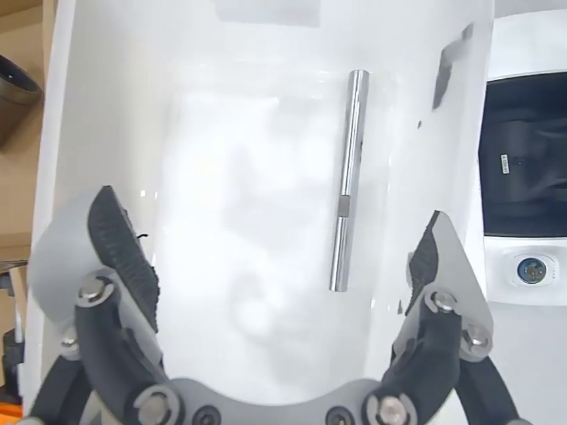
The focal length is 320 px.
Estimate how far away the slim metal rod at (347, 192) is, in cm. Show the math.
Actual span ≈ 15.8 cm
Edge pixels: (339, 291), (359, 70)
Span in pixels = √((359 - 339)² + (291 - 70)²) = 222 px
Distance = focal length · actual span / span in pixels = 320 · 15.8 / 222 = 22.8 cm
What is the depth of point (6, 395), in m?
0.22
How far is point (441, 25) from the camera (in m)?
0.16
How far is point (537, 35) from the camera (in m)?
0.54
